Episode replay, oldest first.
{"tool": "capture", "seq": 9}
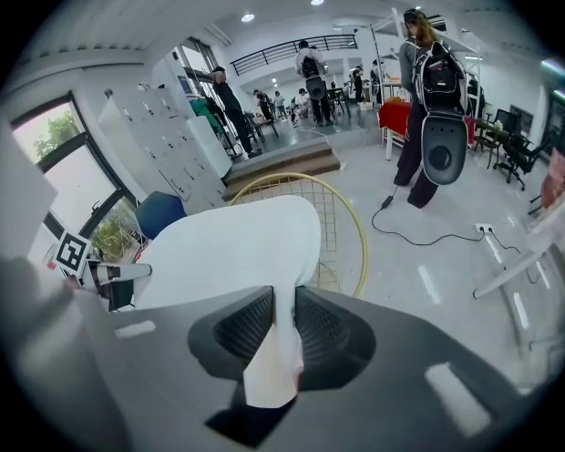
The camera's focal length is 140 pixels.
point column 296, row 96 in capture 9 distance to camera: 11 feet
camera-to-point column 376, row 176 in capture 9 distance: 4 feet
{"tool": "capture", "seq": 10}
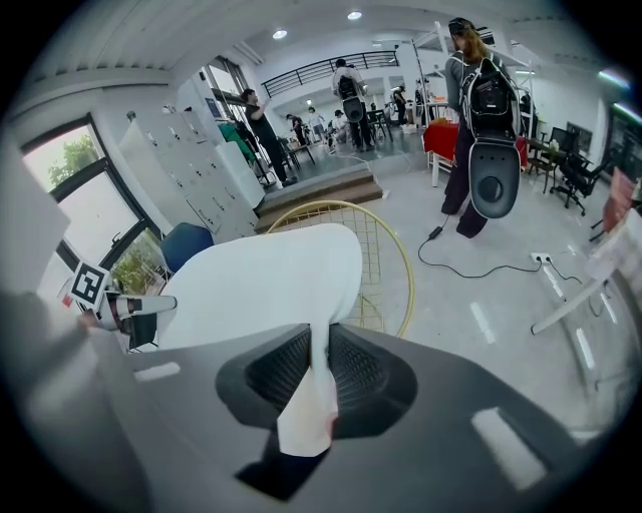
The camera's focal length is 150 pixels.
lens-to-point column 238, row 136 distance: 7 feet
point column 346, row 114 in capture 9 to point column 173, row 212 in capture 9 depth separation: 5 feet
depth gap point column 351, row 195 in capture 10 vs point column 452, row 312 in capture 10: 4 feet
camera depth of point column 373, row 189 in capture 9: 4 feet
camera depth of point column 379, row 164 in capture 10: 6 feet
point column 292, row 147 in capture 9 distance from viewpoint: 7 feet
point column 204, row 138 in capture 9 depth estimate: 5 feet
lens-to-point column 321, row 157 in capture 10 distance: 10 feet
